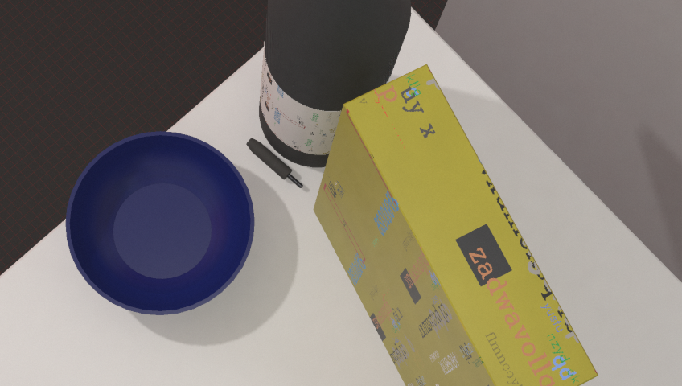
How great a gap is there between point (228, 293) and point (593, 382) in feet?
0.92

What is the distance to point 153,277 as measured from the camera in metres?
1.06

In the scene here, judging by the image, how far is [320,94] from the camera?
90.4cm

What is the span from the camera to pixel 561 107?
1603 millimetres

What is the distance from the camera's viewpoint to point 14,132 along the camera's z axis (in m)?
1.78

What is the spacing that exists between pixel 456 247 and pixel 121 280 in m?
0.34

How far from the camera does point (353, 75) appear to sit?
86.4cm

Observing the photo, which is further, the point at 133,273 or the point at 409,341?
the point at 133,273

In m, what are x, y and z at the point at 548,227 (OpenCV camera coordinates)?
(0.159, 0.027, 1.092)

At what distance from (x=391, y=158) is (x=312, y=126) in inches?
7.38

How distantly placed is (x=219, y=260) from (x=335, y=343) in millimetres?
106

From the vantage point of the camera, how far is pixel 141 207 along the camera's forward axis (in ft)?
3.50

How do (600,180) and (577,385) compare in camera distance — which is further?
(600,180)

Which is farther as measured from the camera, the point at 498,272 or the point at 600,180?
the point at 600,180

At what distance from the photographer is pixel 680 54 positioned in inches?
51.10

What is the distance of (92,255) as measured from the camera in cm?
104.1

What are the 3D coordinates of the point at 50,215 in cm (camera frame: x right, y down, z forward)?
(-35.8, 2.7, 175.8)
